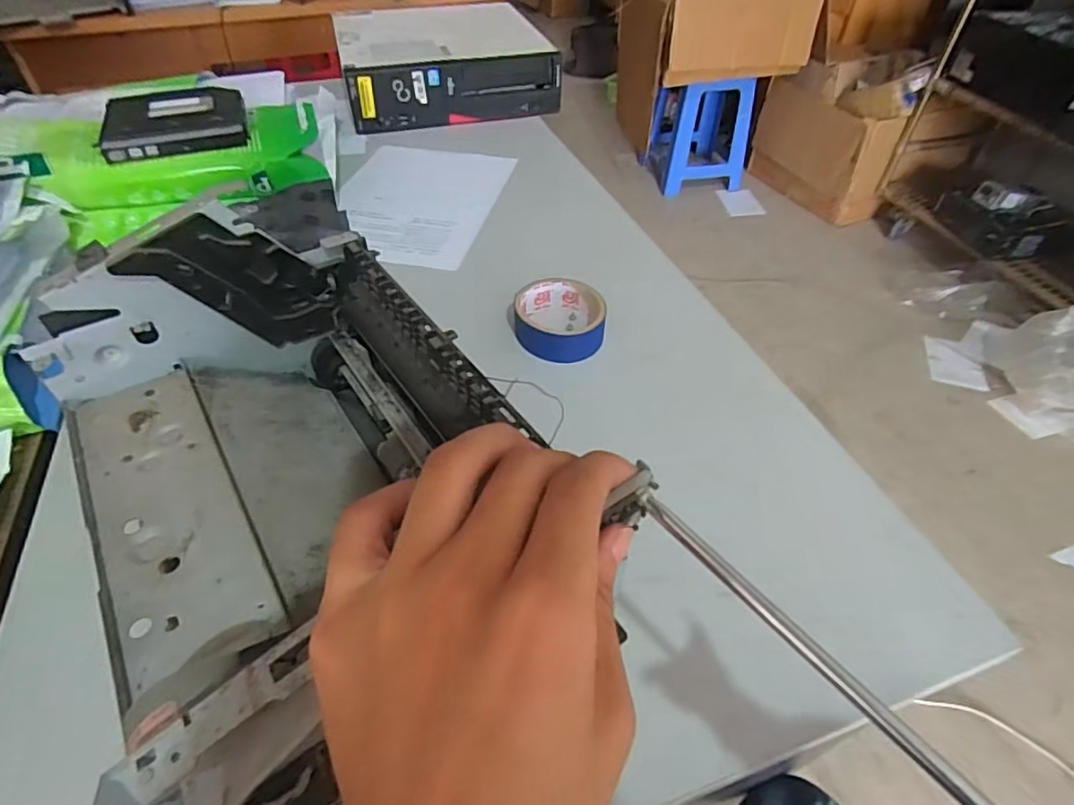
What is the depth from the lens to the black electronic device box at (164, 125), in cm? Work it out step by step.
Edge pixels: (99, 132), (247, 113)
Physical span across the line of sight ≈ 16.0 cm
Span in the image = √((247 - 99)² + (132 - 113)²) = 149 px
Focal length ≈ 570 px
Depth = focal length · physical span / span in the image = 570 · 16.0 / 149 = 61.2 cm
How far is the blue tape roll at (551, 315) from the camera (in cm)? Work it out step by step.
Edge pixels: (509, 320), (606, 320)
Physical span across the line of sight ≈ 9.4 cm
Span in the image = 606 - 509 = 97 px
Depth = focal length · physical span / span in the image = 570 · 9.4 / 97 = 55.2 cm
